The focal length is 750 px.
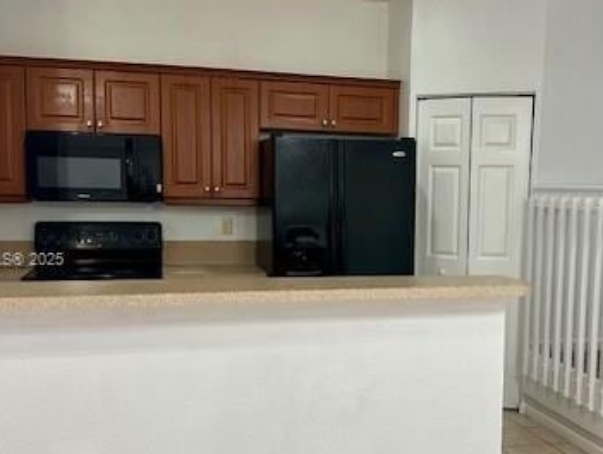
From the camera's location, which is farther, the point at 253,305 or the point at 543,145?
the point at 543,145

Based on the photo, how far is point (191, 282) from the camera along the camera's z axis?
2.41 m

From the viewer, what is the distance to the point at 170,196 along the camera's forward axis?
427 cm

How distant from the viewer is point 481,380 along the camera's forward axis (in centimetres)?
254

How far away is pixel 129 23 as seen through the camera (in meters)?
4.47

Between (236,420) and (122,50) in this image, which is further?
(122,50)

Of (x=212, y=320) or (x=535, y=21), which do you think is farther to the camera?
(x=535, y=21)

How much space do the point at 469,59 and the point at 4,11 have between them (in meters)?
2.60

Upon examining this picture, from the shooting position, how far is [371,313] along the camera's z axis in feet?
8.03

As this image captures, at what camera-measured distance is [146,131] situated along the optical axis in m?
4.24

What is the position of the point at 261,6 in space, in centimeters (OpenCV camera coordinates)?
(-23, -132, 459)

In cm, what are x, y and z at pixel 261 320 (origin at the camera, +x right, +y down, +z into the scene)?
(-12, 30, 239)

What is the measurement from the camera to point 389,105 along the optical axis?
4500 millimetres

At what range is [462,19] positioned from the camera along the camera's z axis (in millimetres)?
4253

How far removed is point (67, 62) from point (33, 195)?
0.73 m

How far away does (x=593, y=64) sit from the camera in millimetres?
4273

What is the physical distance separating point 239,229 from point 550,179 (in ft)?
6.19

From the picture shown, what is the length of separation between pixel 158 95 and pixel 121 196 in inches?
23.6

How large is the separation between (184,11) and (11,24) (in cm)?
94

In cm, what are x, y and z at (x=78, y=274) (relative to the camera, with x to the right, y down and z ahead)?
(-122, 27, 426)

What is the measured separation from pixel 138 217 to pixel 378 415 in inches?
97.1
